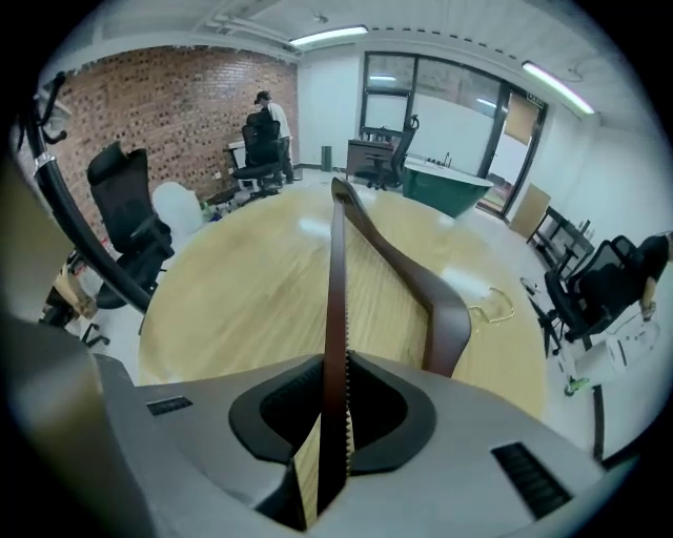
Query: Please tell me whether point (221, 173) or point (468, 197) is farther from the camera.
Result: Point (221, 173).
Query: Camera distance of point (419, 187)?
Result: Around 2.37 metres.
Query: So how much further back is point (338, 163) than point (200, 173), then?
Result: Around 2.10 metres.
Query: Need depth of point (271, 152) from the camera.
Result: Around 2.24 metres.
Query: how about point (217, 163), is it farther than 5 metres from the camera
Reply YES or NO.
Result: NO.
